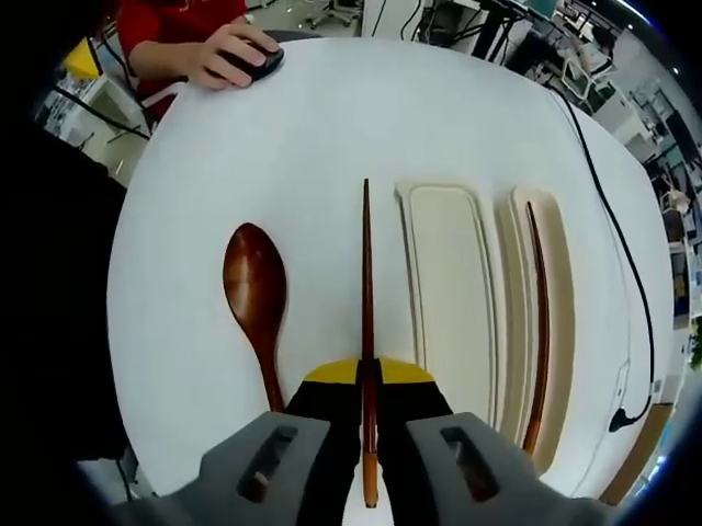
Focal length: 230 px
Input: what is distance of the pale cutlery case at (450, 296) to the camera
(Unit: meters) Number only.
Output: 0.13
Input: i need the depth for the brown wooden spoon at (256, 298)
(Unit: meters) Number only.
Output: 0.11
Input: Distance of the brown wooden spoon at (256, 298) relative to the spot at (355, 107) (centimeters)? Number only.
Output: 16
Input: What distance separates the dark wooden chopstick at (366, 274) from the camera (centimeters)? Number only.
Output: 13
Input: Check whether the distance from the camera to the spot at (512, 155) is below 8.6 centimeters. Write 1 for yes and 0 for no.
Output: 0
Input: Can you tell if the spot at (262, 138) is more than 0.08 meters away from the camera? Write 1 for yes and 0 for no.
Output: 1
